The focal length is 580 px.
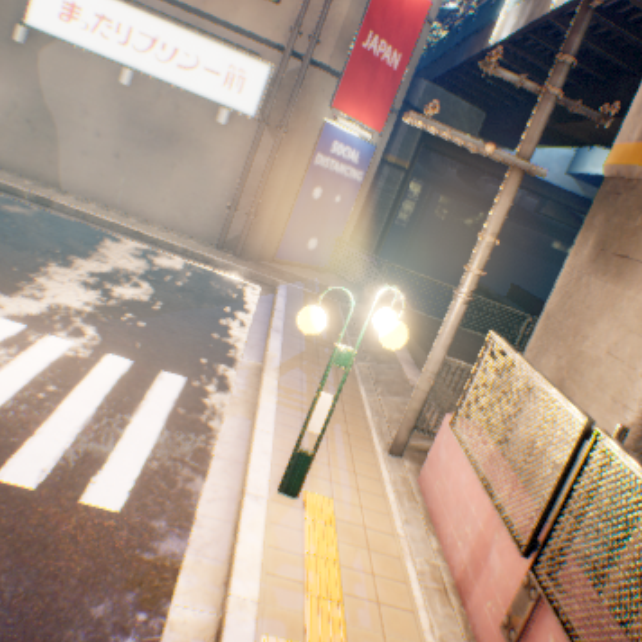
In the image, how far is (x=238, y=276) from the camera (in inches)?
597

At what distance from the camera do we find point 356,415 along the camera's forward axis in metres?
8.72

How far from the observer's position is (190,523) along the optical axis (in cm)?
552

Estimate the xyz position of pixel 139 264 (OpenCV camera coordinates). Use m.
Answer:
(-3.93, -1.30, 12.95)

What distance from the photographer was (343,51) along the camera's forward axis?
15.7 meters

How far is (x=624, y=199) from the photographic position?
24.3 feet

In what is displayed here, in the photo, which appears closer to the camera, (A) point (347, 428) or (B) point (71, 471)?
(B) point (71, 471)

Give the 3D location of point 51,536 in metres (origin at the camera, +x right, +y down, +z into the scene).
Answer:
(-2.09, 1.66, 4.82)

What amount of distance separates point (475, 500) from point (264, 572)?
7.06 feet

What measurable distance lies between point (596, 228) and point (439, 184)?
2768 inches

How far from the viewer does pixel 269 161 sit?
624 inches

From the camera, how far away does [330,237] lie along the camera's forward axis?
60.8 feet

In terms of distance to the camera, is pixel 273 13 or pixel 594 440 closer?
pixel 594 440

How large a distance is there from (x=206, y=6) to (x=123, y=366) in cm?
1141

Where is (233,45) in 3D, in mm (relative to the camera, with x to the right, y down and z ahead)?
(-2365, -7591, 15591)

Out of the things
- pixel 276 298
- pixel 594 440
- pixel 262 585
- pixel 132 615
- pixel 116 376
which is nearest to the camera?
pixel 594 440

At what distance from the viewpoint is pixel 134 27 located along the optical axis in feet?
49.0

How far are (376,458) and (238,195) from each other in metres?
10.5

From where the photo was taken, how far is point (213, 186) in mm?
16353

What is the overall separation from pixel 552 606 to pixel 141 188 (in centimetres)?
1514

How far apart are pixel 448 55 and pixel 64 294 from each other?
23.3m

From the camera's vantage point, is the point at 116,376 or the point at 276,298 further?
the point at 276,298

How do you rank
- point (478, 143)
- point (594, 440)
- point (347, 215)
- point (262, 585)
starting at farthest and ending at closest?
point (347, 215)
point (478, 143)
point (262, 585)
point (594, 440)
